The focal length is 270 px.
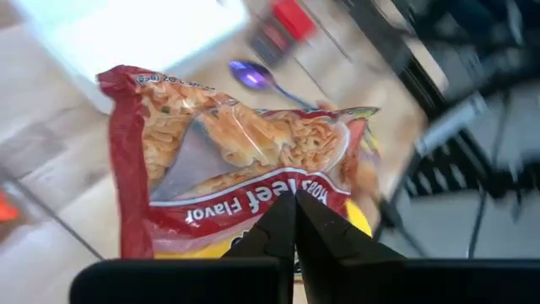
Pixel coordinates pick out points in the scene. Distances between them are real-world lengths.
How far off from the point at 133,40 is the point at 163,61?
0.134 ft

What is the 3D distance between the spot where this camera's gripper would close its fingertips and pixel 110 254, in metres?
0.24

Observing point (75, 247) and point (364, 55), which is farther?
point (364, 55)

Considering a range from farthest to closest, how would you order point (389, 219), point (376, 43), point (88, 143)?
point (376, 43) → point (389, 219) → point (88, 143)

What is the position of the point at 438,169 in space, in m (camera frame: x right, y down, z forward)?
(0.416, 0.036, 0.677)

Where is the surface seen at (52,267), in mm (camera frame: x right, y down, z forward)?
(-195, 100, 240)

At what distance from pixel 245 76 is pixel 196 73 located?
6.9 cm

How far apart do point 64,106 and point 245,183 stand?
10.80 inches

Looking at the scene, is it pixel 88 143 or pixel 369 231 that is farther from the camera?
pixel 369 231

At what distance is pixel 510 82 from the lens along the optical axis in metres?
0.49

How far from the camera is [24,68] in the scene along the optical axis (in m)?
0.27

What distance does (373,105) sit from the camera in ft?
1.79

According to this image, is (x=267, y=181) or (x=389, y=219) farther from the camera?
(x=389, y=219)

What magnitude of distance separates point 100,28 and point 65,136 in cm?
13.9

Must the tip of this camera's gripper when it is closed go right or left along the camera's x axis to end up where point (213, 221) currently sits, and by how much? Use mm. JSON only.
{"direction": "left", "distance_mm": 33}

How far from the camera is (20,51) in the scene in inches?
10.89

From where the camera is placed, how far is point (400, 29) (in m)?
0.58

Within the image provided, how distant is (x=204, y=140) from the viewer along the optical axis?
0.11 m

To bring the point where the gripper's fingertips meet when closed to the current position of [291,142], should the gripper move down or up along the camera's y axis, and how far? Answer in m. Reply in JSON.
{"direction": "up", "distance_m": 0.024}

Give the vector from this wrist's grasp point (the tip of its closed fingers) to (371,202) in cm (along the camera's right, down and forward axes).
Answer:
(15.9, 6.1, 35.2)

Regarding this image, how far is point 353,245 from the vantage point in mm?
63

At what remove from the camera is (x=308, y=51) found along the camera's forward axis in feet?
1.62

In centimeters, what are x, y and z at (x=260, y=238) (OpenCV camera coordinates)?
(-0.3, 2.0, 6.6)

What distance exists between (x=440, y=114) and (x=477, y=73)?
0.340 feet

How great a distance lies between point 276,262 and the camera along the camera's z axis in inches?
1.39

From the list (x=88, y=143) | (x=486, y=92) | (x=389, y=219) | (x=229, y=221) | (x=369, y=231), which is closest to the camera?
(x=229, y=221)

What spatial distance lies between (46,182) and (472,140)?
0.78m
